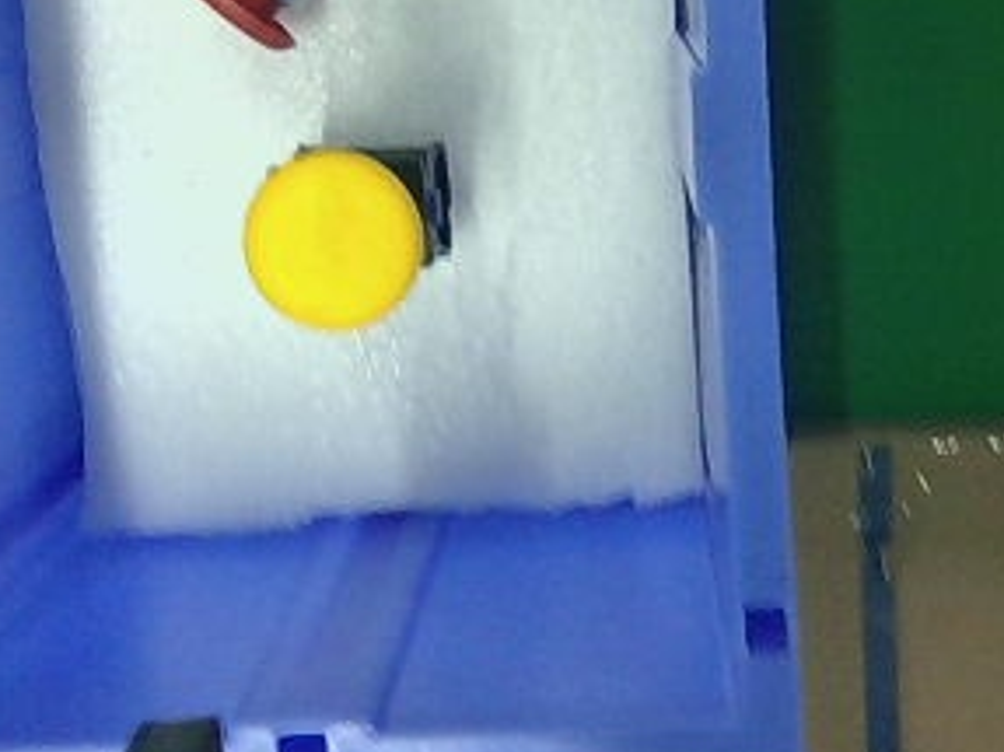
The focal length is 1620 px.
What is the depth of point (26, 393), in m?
0.41
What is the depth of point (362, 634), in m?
0.37
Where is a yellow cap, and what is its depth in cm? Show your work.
Pixel: (337, 232)
Endpoints: (246, 239), (425, 239)
Apparent span = 425 - 246 = 179 px
Real span ≈ 3.8 cm
Depth = focal length × real span / apparent span = 1620 × 3.8 / 179 = 34.4 cm
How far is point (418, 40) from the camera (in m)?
0.42
